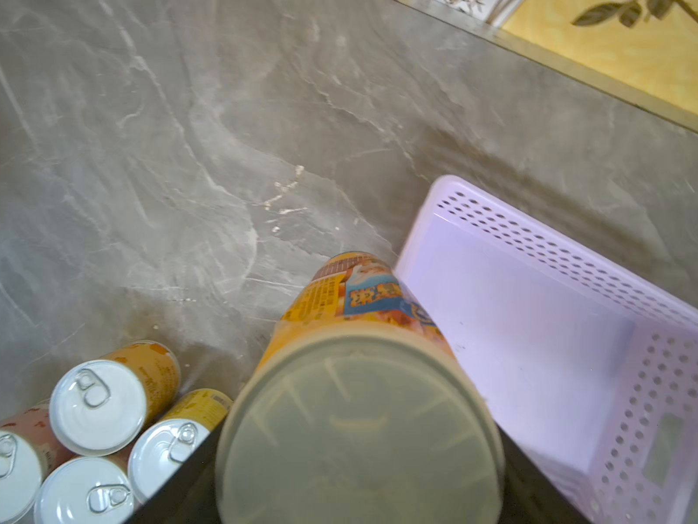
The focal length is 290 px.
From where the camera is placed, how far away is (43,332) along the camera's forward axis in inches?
11.93

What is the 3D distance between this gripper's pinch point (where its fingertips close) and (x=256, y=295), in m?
0.249

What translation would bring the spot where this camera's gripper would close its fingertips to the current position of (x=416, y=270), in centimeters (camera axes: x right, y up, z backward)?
(7.8, 3.9, -24.2)

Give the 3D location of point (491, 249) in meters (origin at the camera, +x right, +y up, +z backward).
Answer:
(0.170, 0.014, -0.347)

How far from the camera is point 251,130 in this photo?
32.4 cm

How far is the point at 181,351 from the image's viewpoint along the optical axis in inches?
12.44

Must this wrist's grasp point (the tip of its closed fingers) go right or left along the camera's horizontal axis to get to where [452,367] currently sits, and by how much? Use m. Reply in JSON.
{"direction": "right", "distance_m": 0.021}

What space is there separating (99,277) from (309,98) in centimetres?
28.9

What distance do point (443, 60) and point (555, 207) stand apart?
0.714ft

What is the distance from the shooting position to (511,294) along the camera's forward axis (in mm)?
348

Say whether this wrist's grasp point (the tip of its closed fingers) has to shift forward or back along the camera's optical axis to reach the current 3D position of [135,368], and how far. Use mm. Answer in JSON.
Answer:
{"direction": "forward", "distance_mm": 163}

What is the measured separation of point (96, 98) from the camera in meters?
0.309

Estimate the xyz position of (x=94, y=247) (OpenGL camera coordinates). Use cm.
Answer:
(-26.6, 1.5, -30.8)

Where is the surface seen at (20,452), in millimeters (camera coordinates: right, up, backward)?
(-268, -145, -245)

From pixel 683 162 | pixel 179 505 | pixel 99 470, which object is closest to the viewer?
pixel 179 505

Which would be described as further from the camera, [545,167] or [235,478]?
[545,167]

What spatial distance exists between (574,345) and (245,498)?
1.367 ft

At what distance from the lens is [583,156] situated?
1.186 feet

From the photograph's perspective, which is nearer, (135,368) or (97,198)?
(135,368)

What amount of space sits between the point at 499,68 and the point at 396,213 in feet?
0.704

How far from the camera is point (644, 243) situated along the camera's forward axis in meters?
0.367

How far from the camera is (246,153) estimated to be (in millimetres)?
323

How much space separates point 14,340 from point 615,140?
0.717m

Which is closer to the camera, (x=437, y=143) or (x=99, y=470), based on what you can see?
(x=99, y=470)

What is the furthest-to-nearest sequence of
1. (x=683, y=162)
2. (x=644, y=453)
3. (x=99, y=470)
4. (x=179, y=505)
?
(x=683, y=162)
(x=644, y=453)
(x=99, y=470)
(x=179, y=505)

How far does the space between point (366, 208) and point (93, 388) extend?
29.6cm

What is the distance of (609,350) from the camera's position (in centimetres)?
35.7
